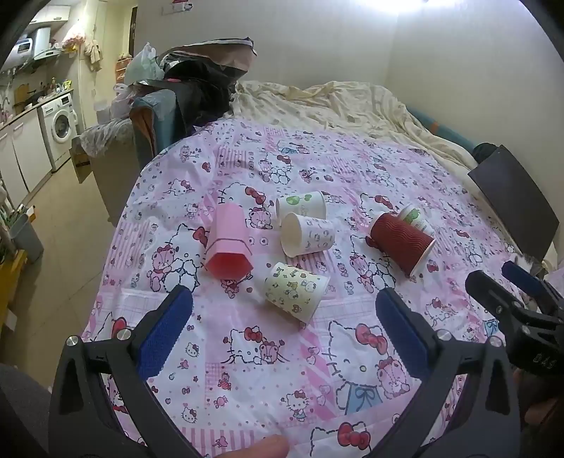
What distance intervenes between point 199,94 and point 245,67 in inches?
13.70

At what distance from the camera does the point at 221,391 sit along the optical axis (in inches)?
7.00

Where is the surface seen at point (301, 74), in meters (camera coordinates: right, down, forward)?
(0.138, -1.148, 1.360)

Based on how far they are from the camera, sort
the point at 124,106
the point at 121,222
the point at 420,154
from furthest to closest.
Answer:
the point at 420,154, the point at 124,106, the point at 121,222

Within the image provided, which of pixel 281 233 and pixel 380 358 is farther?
pixel 281 233

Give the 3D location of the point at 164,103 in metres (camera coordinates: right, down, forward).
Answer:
(-0.301, -0.311, 0.426)

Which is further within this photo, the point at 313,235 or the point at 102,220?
the point at 102,220

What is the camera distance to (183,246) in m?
0.324

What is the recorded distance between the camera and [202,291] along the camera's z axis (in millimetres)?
277

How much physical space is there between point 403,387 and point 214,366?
0.242 metres

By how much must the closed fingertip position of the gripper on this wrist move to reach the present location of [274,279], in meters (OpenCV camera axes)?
(-0.010, 0.030, 0.129)

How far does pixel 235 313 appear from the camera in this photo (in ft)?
0.877

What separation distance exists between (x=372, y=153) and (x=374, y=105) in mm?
862

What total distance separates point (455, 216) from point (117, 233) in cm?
89.0

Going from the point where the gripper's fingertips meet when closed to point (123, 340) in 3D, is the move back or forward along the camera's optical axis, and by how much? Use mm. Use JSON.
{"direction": "back", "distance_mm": 73}

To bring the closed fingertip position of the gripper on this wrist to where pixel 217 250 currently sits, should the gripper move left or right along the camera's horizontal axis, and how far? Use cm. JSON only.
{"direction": "left", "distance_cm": 8.5}

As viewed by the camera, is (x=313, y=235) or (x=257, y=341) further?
(x=313, y=235)

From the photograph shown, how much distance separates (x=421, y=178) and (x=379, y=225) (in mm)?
473

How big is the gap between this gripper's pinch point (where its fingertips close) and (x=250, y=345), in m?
0.158

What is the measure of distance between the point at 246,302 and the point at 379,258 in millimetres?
264

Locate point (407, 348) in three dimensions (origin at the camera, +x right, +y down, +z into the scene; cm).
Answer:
(5.2, 5.1, 6.9)

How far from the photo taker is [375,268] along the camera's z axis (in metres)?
0.366

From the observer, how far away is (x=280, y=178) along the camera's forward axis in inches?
21.66

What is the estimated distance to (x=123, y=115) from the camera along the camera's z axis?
591 mm

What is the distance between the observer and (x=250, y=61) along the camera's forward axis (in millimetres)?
936

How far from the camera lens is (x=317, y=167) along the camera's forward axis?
601 mm

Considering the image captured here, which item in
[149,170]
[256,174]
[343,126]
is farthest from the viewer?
[343,126]
